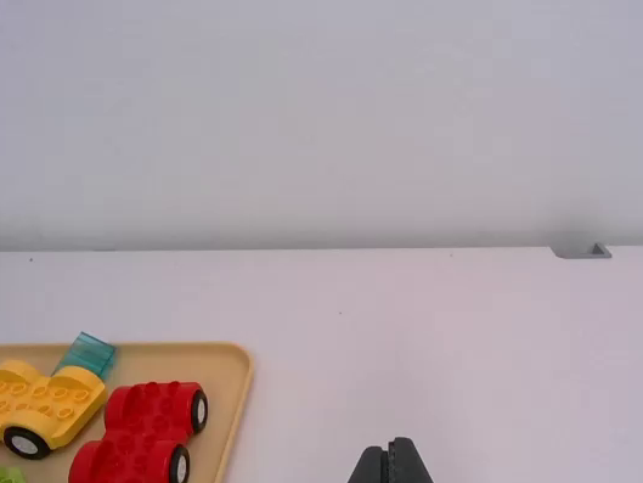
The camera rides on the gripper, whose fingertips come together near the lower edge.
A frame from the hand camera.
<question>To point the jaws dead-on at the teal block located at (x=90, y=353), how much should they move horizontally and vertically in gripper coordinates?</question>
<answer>9.2 in left, 5.2 in down</answer>
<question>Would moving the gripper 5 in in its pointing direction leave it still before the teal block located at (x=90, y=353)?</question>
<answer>Yes</answer>
